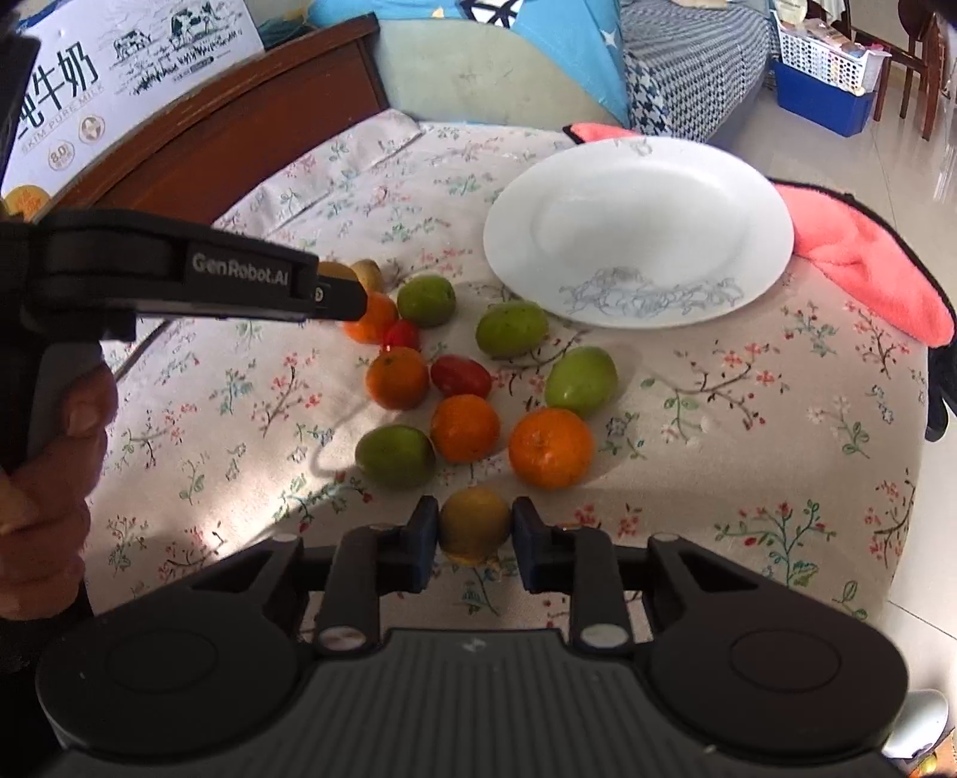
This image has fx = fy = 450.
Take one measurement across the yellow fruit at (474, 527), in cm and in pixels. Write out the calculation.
Physical size ~ 2.5 cm
Edge pixels: (474, 486), (474, 565)
Size in pixels = 565 - 486 = 79 px
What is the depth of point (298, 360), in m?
0.27
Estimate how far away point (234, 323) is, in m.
0.31
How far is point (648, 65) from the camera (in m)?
0.38
